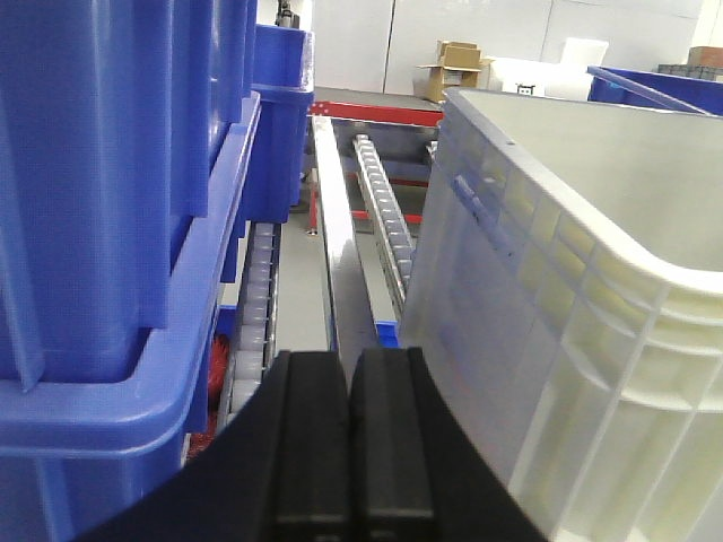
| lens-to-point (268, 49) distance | 80.7 cm |
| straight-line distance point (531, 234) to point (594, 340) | 6.1 cm |
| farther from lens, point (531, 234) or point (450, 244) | Point (450, 244) |
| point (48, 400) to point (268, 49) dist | 71.4 cm |
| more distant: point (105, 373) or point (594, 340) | Point (594, 340) |
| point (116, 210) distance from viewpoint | 17.1 cm |
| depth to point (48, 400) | 17.5 cm |
